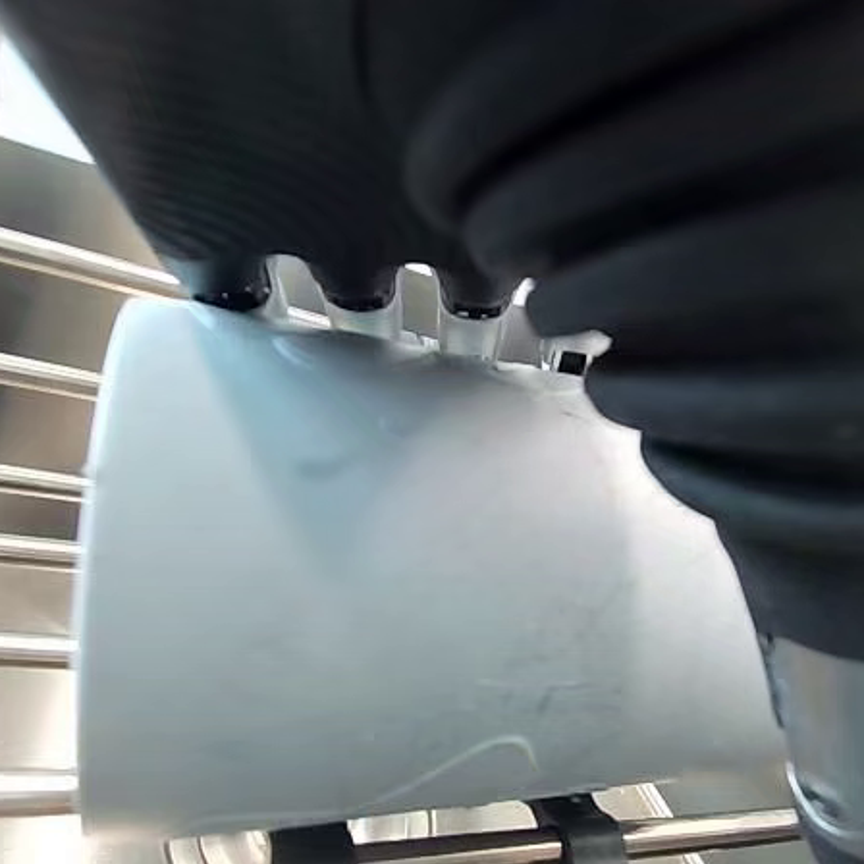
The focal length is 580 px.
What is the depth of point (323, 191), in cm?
6.9
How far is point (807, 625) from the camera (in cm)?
6.4
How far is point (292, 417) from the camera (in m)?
0.088
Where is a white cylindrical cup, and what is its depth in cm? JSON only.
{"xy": [382, 616], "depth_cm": 8.6}
